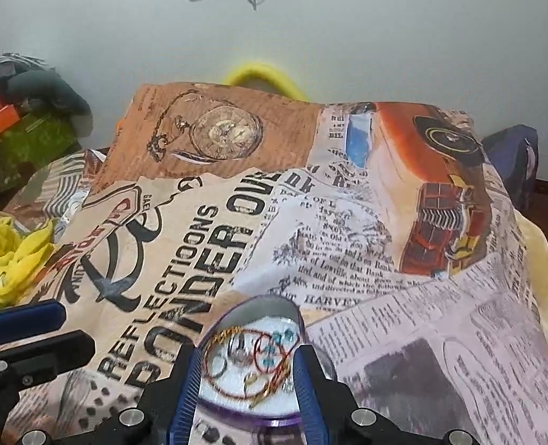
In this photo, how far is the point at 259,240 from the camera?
12.79 inches

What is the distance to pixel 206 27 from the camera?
3.899 ft

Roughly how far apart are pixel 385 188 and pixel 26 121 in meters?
1.582

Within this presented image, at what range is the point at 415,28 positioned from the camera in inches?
41.18

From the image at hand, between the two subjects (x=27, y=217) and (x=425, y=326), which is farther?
(x=27, y=217)

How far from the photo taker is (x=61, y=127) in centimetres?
144.0

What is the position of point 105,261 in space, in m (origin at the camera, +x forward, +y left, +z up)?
(0.313, 0.176, -0.036)

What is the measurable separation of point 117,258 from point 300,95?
3.948 feet

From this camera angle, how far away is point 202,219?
0.353m

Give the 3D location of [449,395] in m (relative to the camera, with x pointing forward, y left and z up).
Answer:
(0.182, -0.126, -0.113)

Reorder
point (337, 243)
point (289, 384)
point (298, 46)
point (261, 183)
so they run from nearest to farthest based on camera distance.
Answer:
point (289, 384) → point (337, 243) → point (261, 183) → point (298, 46)

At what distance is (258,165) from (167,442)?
490mm

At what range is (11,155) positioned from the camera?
1.164m

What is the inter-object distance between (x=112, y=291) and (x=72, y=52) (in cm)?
160.6

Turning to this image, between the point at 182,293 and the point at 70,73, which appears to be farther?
the point at 70,73

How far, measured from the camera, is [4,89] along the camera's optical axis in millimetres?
1067

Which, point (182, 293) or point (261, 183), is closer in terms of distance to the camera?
point (182, 293)

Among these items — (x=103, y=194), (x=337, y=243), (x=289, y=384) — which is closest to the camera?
(x=289, y=384)

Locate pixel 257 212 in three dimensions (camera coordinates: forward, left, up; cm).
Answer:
(35.3, 1.8, 1.1)

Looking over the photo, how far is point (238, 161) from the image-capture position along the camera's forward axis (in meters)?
0.523

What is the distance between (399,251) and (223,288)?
181mm

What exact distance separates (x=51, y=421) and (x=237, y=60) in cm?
138.5

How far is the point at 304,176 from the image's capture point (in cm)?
43.0
